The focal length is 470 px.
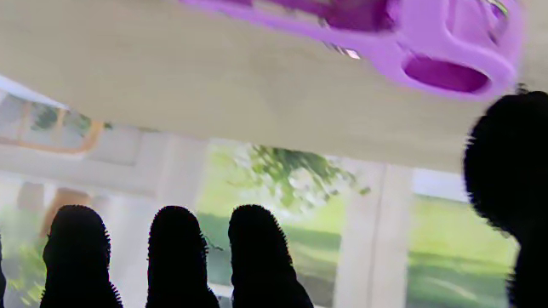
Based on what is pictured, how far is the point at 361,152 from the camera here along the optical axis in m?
0.629

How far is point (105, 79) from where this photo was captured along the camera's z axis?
1.459 ft

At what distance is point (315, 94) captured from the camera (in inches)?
15.17

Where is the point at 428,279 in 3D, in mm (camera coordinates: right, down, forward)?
(203, 168, 666)

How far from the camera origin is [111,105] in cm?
57.7

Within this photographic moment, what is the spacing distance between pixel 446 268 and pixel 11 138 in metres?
0.676

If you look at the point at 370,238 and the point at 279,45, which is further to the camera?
the point at 370,238

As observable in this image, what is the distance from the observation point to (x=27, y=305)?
25.93 inches

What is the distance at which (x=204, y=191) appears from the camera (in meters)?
0.679

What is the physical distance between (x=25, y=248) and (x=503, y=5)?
703 millimetres

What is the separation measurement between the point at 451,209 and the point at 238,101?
38.2 cm

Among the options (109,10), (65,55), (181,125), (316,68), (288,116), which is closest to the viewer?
(109,10)

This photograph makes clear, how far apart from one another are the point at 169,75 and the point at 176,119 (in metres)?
0.219

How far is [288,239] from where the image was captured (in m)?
0.681

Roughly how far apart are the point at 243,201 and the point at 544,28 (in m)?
0.504

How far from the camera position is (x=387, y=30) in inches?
6.76

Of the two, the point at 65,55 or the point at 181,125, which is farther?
the point at 181,125

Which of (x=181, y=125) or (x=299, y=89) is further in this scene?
(x=181, y=125)

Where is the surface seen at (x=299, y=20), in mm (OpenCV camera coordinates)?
(9, -51, 180)

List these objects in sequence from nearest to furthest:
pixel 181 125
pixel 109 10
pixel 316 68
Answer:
pixel 109 10, pixel 316 68, pixel 181 125

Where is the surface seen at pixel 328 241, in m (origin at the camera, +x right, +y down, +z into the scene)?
(0.074, 0.123, 0.681)

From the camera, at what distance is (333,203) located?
27.05 inches

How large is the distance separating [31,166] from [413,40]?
0.682 m
